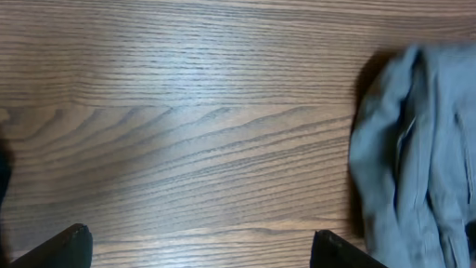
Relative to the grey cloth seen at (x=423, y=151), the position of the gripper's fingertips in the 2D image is lower.
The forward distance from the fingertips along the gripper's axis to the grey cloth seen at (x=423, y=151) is 17.2 centimeters.
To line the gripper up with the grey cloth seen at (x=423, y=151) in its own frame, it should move 20.5 centimeters right and 6.4 centimeters down.
